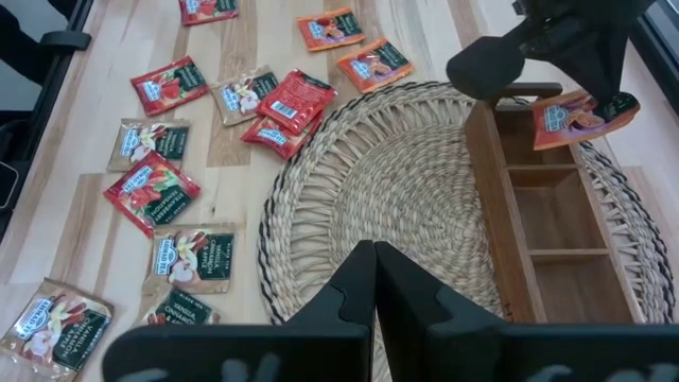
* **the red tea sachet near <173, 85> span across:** 7.3 centimetres
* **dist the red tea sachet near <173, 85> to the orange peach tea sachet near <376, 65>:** 24.3 centimetres
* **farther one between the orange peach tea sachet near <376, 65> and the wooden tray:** the orange peach tea sachet
